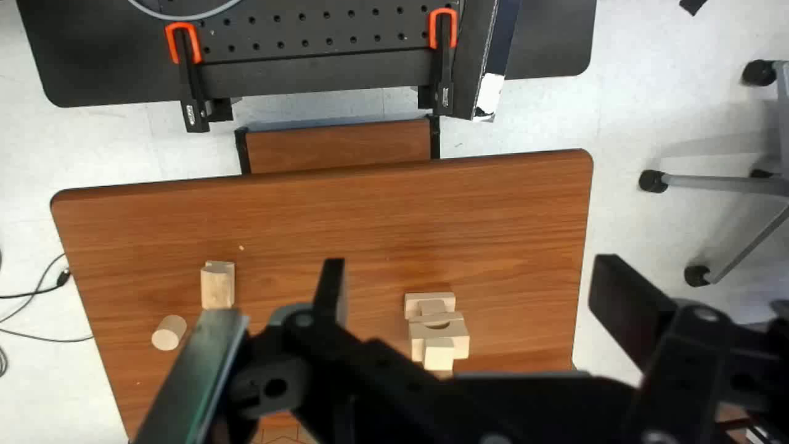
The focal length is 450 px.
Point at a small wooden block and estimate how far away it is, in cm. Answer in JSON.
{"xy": [217, 273], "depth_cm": 49.6}
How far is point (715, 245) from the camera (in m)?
1.45
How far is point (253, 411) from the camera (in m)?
0.11
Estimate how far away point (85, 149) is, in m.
1.17
